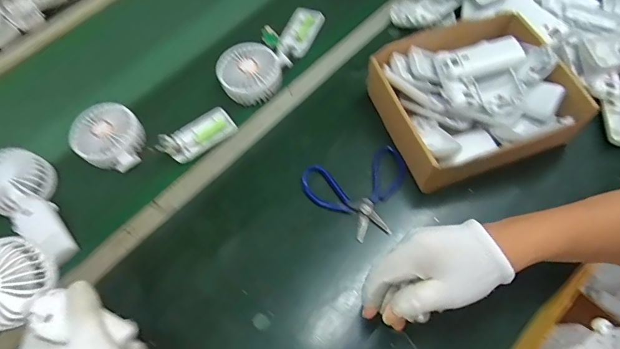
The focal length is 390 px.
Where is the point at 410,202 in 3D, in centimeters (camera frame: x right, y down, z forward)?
(12.5, 3.4, 48.5)

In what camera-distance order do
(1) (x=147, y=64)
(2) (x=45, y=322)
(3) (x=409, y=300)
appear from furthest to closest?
1. (1) (x=147, y=64)
2. (2) (x=45, y=322)
3. (3) (x=409, y=300)

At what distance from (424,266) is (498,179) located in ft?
0.734

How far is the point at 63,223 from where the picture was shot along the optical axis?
511mm

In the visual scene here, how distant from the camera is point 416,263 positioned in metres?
0.334

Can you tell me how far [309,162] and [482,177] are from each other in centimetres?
21.9

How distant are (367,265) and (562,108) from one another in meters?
0.310

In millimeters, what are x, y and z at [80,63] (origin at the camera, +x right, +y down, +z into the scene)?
(-369, -179, 631)

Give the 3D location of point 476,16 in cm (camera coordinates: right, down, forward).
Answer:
(24.4, -23.2, 57.6)

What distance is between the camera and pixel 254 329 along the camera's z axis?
436 mm

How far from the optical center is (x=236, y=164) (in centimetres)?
51.4

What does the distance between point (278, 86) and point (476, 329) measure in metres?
0.398

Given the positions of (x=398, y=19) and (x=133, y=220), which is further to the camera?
(x=398, y=19)

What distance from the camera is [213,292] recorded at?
18.03 inches

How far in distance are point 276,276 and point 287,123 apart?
20.7cm

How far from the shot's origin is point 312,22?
0.630m

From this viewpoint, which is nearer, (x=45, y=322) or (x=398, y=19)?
(x=45, y=322)

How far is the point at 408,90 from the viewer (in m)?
0.498

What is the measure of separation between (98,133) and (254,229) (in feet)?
0.844

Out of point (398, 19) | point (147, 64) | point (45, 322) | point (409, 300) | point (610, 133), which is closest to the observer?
point (409, 300)

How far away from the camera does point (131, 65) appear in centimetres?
66.2

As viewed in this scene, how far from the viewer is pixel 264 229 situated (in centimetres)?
48.4

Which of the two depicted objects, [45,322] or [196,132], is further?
[196,132]
